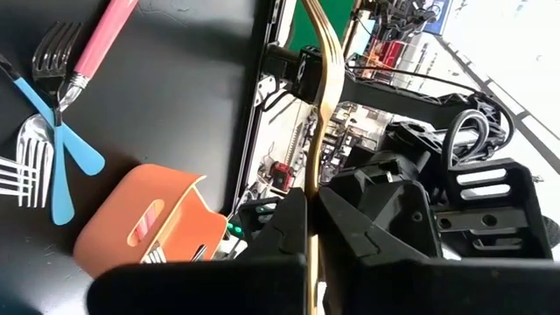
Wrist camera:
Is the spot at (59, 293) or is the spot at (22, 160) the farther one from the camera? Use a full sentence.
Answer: Of the spot at (59, 293) and the spot at (22, 160), the camera is farther from the spot at (59, 293).
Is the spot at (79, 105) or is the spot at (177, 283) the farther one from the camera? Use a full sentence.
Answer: Of the spot at (79, 105) and the spot at (177, 283), the camera is farther from the spot at (79, 105).
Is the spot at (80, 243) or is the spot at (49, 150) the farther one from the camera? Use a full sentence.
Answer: Of the spot at (80, 243) and the spot at (49, 150), the camera is farther from the spot at (80, 243).
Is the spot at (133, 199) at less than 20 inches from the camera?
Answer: yes
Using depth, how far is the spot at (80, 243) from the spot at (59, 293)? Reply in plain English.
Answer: Straight-line distance, the spot at (80, 243) to the spot at (59, 293): 2.7 inches.
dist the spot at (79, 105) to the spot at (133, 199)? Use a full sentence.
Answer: A string stretched from the spot at (79, 105) to the spot at (133, 199) would measure 3.9 inches.
